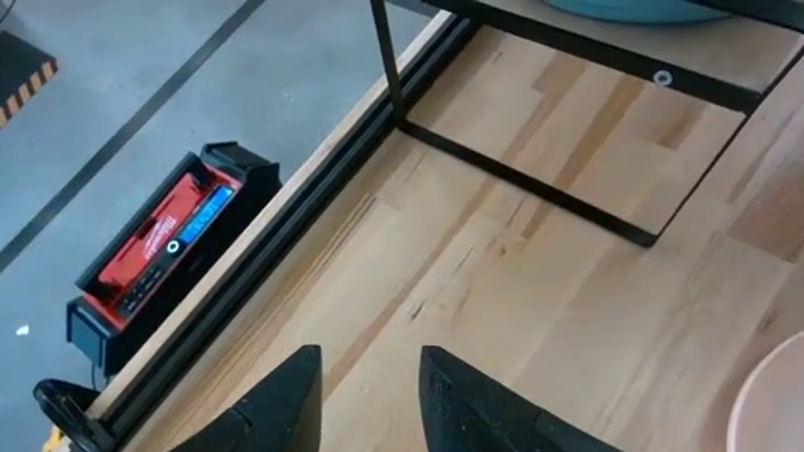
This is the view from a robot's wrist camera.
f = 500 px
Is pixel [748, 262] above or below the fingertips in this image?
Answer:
Above
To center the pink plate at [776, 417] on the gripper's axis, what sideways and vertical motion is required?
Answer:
Right by 23.2 centimeters, down by 10.6 centimeters
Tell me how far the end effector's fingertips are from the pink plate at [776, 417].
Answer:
Around 28.7 centimeters
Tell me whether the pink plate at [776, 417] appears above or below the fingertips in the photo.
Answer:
Below
